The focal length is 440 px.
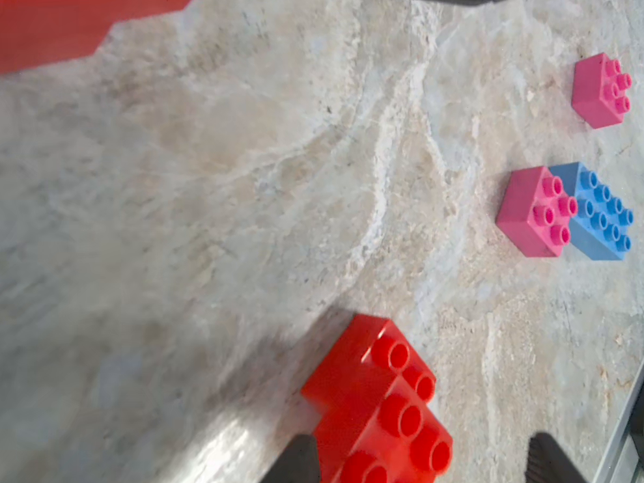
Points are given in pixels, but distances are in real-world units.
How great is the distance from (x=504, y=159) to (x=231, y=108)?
5.10 inches

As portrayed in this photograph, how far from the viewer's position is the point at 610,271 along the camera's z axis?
0.247 meters

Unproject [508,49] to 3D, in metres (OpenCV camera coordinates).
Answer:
(0.096, -0.093, 0.204)

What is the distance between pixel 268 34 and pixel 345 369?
0.103m

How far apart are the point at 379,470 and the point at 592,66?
0.237m

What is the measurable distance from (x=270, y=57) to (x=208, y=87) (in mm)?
22

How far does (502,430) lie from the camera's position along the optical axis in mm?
192

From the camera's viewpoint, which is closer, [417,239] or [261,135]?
[261,135]

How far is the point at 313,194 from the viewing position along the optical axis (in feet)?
0.494

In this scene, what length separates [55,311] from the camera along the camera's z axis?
120 millimetres

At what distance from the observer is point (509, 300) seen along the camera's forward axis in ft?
0.648

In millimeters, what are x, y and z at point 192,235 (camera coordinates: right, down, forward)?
(-34, -2, 133)

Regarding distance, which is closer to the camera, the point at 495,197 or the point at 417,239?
the point at 417,239

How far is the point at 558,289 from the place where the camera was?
0.217 metres

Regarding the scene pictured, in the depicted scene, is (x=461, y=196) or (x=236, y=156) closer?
(x=236, y=156)

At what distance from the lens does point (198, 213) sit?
0.134 metres

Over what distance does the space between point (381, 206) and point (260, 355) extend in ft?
0.206

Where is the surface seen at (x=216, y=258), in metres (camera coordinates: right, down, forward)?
(-0.028, 0.004, 0.136)

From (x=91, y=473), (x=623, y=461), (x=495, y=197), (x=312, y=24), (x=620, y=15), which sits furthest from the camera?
(x=620, y=15)

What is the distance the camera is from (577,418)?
223 millimetres

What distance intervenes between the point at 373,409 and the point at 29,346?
82 mm

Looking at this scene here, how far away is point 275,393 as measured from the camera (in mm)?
143

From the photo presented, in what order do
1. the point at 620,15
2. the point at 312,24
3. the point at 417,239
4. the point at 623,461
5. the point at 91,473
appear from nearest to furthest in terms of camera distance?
1. the point at 91,473
2. the point at 312,24
3. the point at 417,239
4. the point at 623,461
5. the point at 620,15
